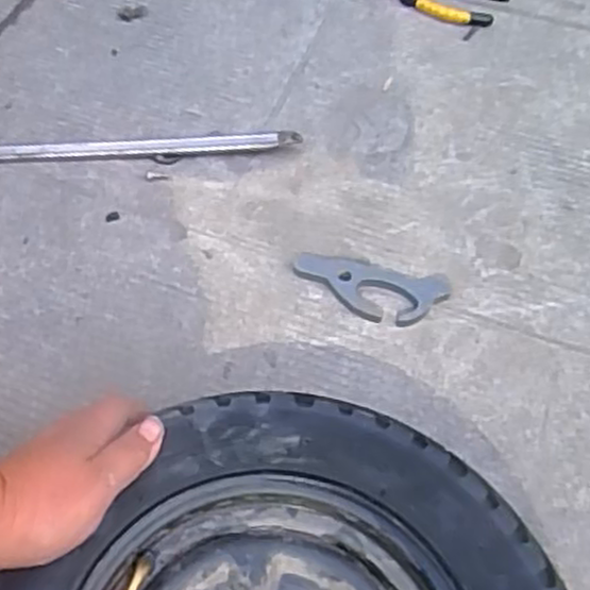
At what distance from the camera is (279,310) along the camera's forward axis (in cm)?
60.1

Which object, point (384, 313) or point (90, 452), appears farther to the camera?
point (384, 313)

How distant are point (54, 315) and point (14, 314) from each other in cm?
3.1

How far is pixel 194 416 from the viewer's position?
0.47 metres

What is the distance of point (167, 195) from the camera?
0.66 metres

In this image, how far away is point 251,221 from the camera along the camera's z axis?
2.134ft

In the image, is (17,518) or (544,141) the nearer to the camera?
(17,518)

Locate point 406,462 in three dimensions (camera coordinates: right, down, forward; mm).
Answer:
(63, 95, 452)

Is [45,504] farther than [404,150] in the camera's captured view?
No

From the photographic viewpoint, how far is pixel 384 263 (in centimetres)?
62.9

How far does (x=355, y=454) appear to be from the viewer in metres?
0.46

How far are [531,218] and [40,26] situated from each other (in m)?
0.52

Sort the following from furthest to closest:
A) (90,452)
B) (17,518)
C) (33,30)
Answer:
1. (33,30)
2. (90,452)
3. (17,518)

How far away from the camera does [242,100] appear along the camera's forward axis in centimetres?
73.5

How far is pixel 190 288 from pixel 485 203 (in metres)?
0.26

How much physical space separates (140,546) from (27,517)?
8.2cm

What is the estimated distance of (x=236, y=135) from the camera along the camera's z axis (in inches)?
27.39

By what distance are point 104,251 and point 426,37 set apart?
40.1 cm

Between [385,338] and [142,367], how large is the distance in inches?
7.12

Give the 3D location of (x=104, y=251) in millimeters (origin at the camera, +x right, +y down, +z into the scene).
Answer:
(-155, -35, 626)

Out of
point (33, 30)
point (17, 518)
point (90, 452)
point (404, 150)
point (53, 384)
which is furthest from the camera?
point (33, 30)

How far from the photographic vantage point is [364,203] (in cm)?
66.8

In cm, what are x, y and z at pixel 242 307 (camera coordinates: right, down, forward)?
(-4.0, 1.0, 60.0)
